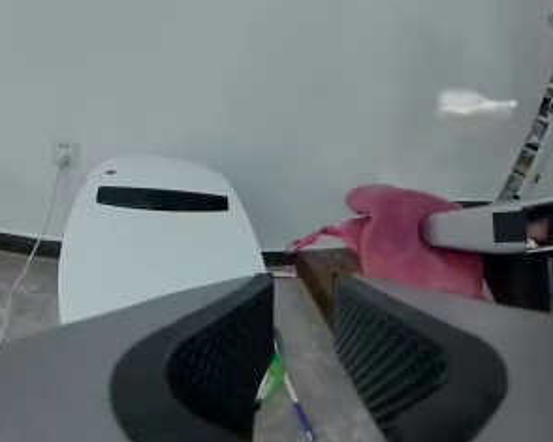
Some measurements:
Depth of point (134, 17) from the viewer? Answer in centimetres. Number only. 59.1
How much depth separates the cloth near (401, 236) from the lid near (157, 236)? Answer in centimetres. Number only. 34.3
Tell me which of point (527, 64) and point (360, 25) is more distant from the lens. point (527, 64)
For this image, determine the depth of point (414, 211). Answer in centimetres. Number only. 21.7
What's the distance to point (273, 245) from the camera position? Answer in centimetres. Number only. 124.9
